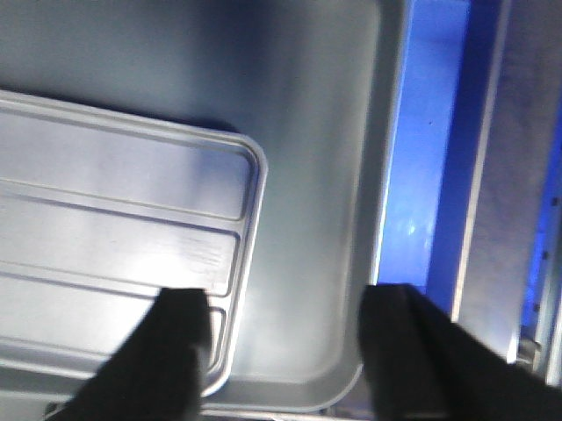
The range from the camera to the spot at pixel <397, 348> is nine centimetres.
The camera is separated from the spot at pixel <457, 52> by twenty-two centimetres.
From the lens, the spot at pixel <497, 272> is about twenty-two centimetres away.
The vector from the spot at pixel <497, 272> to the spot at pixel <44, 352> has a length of twenty-three centimetres.
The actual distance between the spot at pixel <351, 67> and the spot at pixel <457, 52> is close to five centimetres.
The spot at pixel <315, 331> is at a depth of twenty-four centimetres.
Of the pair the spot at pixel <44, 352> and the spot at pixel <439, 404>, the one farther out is the spot at pixel <44, 352>.
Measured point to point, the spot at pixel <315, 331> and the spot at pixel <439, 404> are seventeen centimetres apart.
